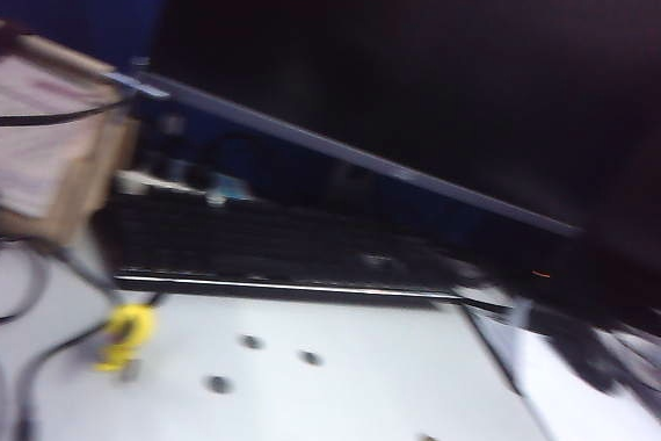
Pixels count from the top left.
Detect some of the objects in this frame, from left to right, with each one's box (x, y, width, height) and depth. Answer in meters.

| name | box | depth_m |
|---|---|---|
| yellow object | [95, 304, 59, 67] | 0.343 |
| black keyboard | [96, 189, 359, 112] | 0.465 |
| small dark round object | [205, 376, 28, 19] | 0.393 |
| small dark round object | [240, 335, 23, 14] | 0.456 |
| small dark round object | [299, 352, 23, 15] | 0.472 |

